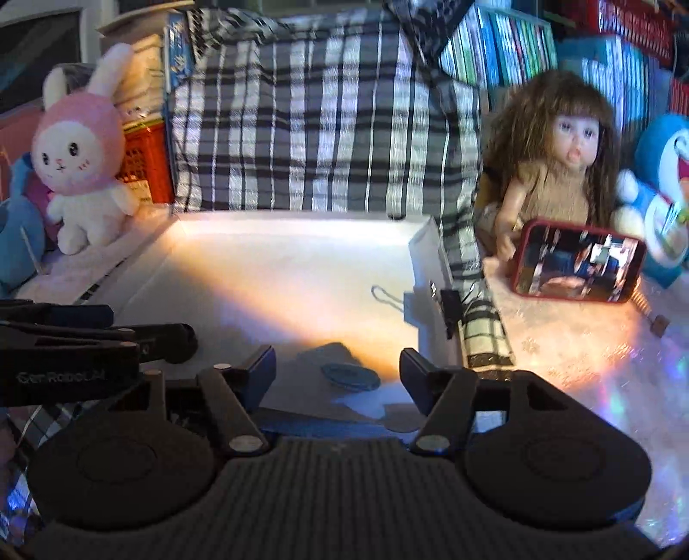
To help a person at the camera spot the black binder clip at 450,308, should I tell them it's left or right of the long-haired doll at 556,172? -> left
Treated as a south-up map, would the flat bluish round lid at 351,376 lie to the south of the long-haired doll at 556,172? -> no
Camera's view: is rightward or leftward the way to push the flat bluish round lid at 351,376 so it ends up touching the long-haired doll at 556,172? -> rightward
